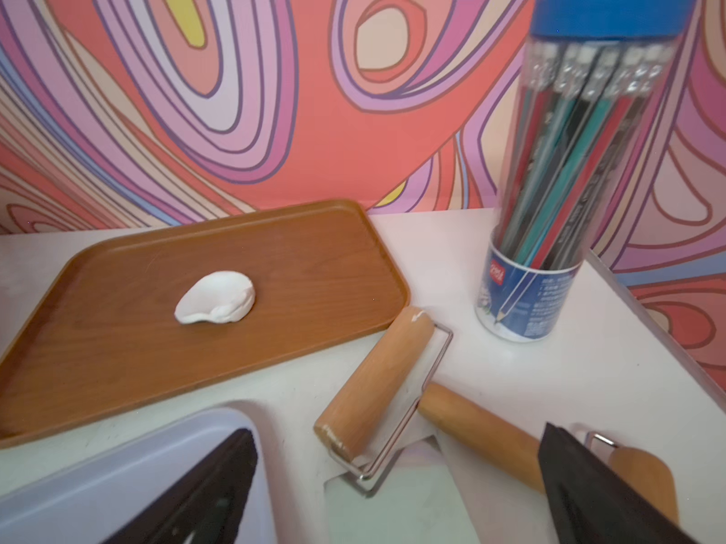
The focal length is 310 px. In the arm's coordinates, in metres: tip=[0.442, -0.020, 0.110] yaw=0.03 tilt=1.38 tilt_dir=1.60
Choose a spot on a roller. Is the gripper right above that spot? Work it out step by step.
Roller: pixel (375, 381)
Spot straight below the gripper: (401, 543)
Gap right in the picture ≈ -0.019 m
Gap up in the picture ≈ 0.075 m
Picture right, in the arm's axes = (cos(yaw), sin(yaw)) = (cos(0.03), sin(0.03)) = (1.000, 0.030)
Picture up, in the arm's axes = (-sin(yaw), cos(yaw)) = (-0.030, 1.000)
Move = gap right · picture right + gap up · picture up = -0.019 · (1.000, 0.030) + 0.075 · (-0.030, 1.000) = (-0.021, 0.074) m
Goal = tip + move = (0.442, -0.020) + (-0.021, 0.074) = (0.421, 0.054) m
Length of the move = √((-0.021)² + 0.074²) = 0.077 m
Lined up (within 0.02 m)? 0.077 ≥ 0.02, so no
